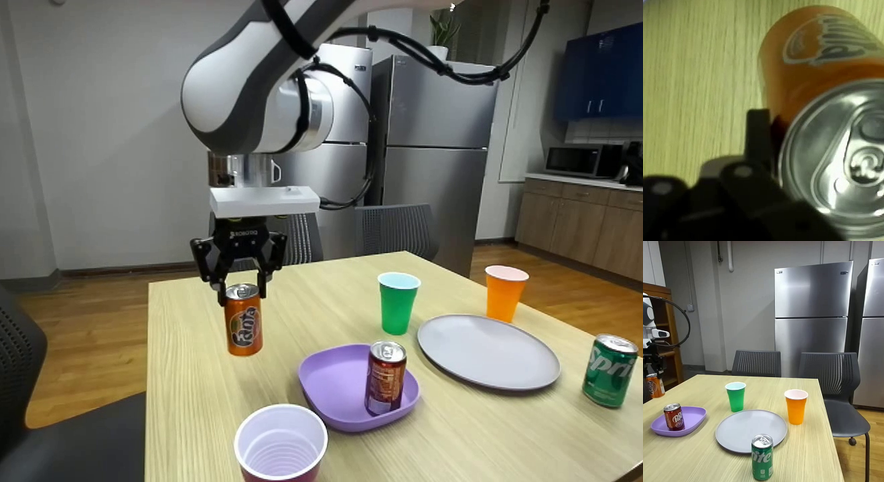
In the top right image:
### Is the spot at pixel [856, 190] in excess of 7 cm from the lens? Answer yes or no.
yes

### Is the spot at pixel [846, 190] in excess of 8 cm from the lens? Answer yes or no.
yes

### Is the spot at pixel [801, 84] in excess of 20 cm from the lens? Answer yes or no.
no

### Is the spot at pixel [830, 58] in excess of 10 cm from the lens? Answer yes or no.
yes

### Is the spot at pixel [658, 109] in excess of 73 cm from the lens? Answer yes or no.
no

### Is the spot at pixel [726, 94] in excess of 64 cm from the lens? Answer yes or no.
no

